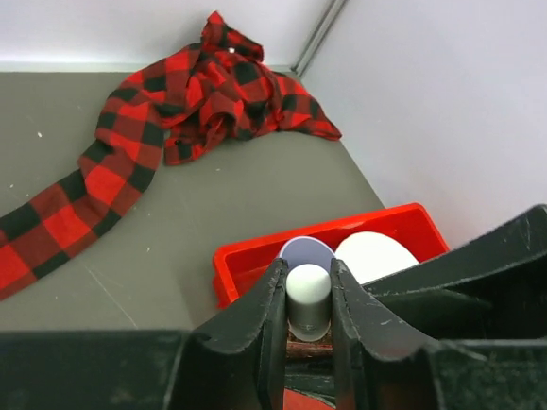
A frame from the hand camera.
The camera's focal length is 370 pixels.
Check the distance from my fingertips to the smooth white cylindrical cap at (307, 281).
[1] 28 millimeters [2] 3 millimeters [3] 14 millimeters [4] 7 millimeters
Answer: 1
